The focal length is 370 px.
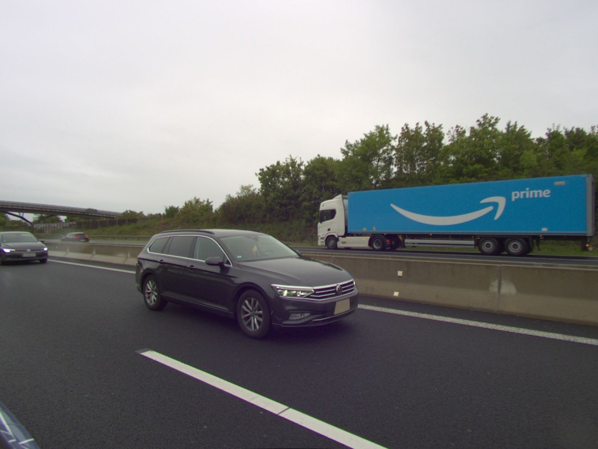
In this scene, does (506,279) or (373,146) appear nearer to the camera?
(506,279)

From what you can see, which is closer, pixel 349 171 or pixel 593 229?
pixel 593 229

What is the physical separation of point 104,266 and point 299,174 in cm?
2954

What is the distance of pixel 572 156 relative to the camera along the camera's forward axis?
1155 inches

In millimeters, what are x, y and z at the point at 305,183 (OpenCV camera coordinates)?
(757, -4972, 46588)

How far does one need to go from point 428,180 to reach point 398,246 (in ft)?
42.3

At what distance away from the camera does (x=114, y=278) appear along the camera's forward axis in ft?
38.3

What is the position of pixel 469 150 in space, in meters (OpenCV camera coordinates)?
(14.06, -5.93, 30.98)

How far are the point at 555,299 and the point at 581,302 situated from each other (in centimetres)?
32

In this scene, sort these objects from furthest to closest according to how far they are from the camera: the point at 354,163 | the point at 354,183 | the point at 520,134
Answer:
the point at 354,183 → the point at 354,163 → the point at 520,134

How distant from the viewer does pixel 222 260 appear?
23.5ft

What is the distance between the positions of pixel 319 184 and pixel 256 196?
12.7 meters

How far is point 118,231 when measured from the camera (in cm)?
6987

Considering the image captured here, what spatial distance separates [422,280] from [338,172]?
30453mm

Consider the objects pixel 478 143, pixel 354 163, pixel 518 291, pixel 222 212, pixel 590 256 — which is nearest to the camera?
pixel 518 291

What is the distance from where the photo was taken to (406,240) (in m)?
23.9

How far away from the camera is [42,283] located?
35.0 feet

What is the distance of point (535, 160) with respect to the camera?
27367 millimetres

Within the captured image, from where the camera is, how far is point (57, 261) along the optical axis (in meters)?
18.5

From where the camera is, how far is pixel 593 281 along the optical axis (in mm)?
5666

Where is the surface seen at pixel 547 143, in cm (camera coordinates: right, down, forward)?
(2314, -733, 3523)

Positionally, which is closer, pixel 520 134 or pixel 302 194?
pixel 520 134

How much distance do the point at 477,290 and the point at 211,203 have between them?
5619 cm
